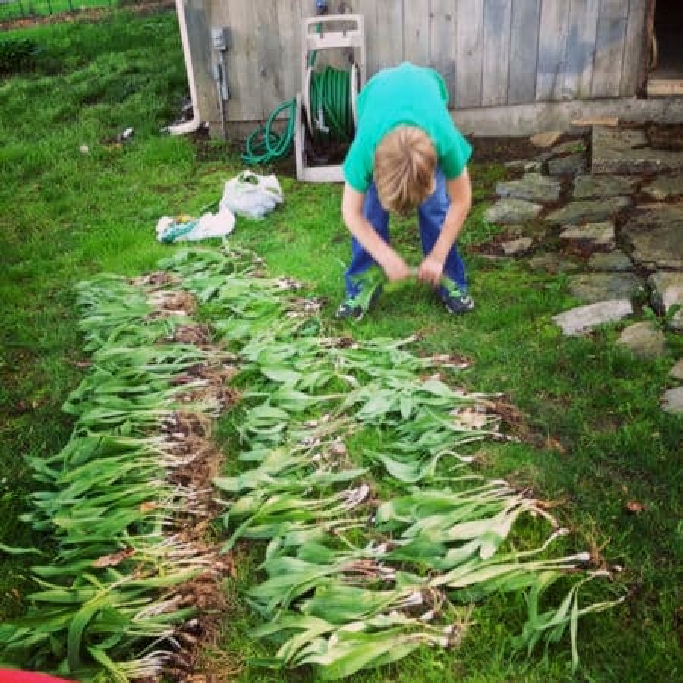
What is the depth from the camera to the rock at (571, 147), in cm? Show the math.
Edges: (551, 150), (586, 144)
Actual size parallel to the image plane ≈ 28.4 cm
Size in the image = sqrt((586 - 551)^2 + (150 - 144)^2) = 36 px
Focal length ≈ 760 px
Depth = focal length * actual size / size in the image = 760 * 28.4 / 36 = 599.6 cm
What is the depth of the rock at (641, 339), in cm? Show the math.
Edges: (616, 340), (665, 340)
Actual size parallel to the image plane ≈ 23.0 cm
Size in the image = 665 - 616 = 49 px
Depth = focal length * actual size / size in the image = 760 * 23.0 / 49 = 356.7 cm
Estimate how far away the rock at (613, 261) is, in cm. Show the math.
Edges: (587, 262), (632, 262)
Actual size parallel to the image plane ≈ 25.7 cm
Size in the image = 632 - 587 = 45 px
Depth = focal length * actual size / size in the image = 760 * 25.7 / 45 = 434.0 cm
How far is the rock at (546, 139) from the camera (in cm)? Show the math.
Edges: (529, 139), (563, 134)
Actual size parallel to the image plane ≈ 28.3 cm
Size in the image = sqrt((563 - 529)^2 + (139 - 134)^2) = 34 px
Depth = focal length * actual size / size in the image = 760 * 28.3 / 34 = 632.6 cm
